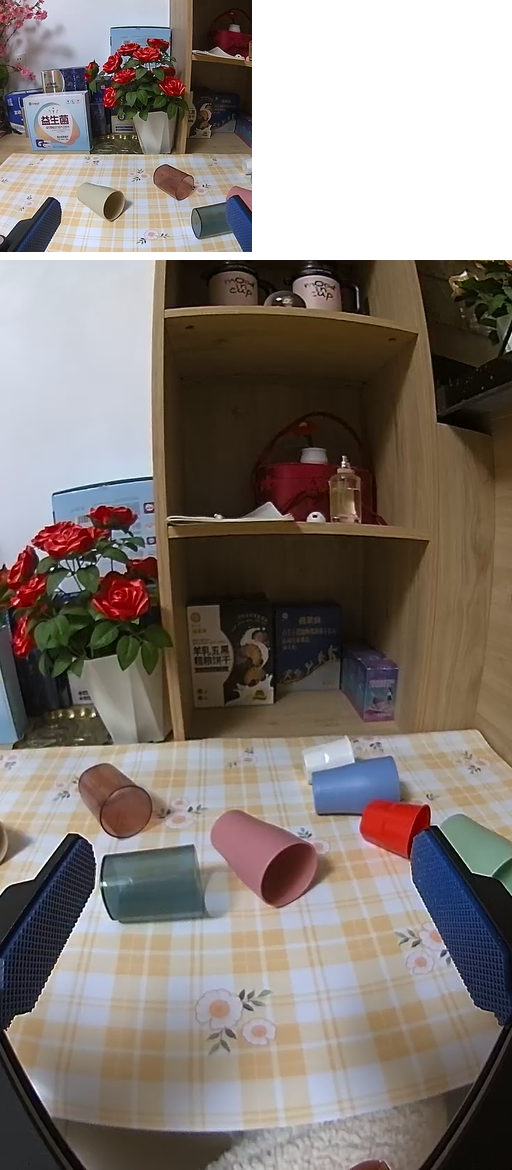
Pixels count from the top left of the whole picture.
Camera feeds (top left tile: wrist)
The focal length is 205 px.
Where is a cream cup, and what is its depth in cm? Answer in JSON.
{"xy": [101, 200], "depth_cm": 41.6}
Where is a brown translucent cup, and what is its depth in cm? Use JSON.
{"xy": [172, 182], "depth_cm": 49.1}
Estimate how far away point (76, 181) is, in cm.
58.0
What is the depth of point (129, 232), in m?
0.41
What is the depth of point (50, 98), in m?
0.73
